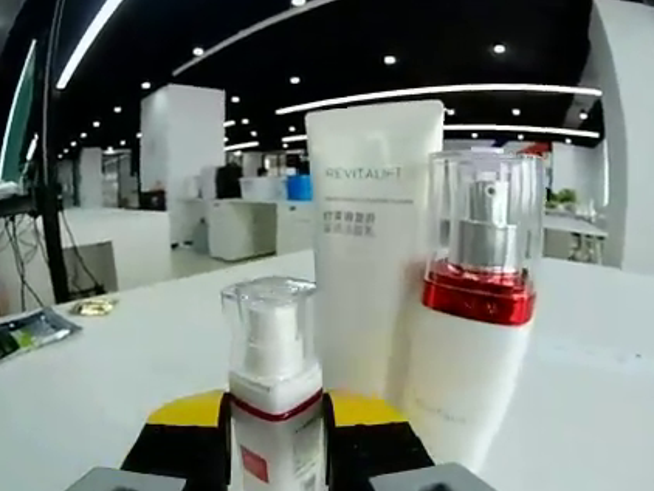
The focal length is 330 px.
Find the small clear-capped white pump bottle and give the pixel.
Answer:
(276,406)

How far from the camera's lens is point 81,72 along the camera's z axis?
10.263 feet

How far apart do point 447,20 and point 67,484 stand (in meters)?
3.974

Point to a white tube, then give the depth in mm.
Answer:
[372,234], 116 mm

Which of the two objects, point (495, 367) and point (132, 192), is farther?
point (132, 192)

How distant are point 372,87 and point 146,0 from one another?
3.718 m

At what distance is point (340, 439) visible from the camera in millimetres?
79

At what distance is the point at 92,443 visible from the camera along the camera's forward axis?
0.141 m

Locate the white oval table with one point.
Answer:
(643, 412)

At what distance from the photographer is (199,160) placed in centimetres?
432.4

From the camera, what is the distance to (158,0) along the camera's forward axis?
223.3 centimetres

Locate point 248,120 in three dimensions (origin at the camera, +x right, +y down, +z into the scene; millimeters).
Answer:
(-1347, -2270, 5472)

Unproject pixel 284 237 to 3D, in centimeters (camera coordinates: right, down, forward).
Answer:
(-40.1, -7.4, 308.2)

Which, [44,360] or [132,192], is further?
[132,192]

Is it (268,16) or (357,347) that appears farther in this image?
(268,16)

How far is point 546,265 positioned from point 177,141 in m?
4.534

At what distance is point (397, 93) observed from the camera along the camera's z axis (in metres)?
4.968

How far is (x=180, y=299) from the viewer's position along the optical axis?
1.397 feet

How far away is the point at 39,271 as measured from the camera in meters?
1.205

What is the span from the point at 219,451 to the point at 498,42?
14.232 ft
